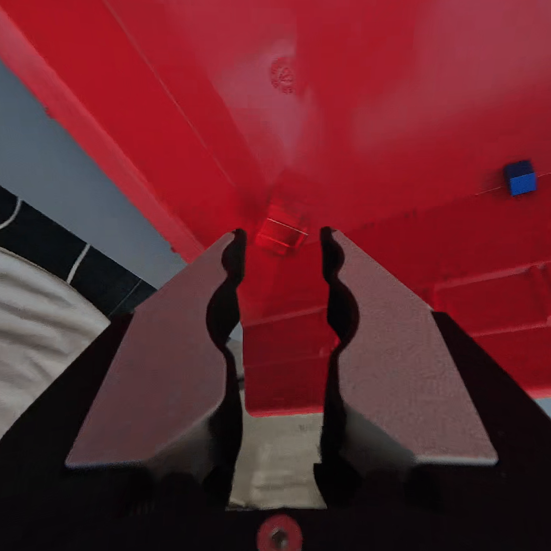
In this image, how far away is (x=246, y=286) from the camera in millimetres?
212

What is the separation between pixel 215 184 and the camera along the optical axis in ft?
0.668

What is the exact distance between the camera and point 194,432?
0.069 metres

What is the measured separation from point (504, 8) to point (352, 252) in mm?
109

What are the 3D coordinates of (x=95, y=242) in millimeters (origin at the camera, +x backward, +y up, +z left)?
(-273, 23, 123)

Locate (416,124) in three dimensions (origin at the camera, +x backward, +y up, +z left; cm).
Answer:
(-17.2, 6.8, -6.4)

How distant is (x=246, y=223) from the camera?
0.222 metres

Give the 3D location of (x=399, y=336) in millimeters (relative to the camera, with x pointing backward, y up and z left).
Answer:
(-87, -14, -28)

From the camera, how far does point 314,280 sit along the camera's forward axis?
8.48 inches

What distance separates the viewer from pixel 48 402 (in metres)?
0.075

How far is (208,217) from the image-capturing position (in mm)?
195

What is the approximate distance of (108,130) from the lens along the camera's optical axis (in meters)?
0.153

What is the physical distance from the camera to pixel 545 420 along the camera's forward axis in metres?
0.068
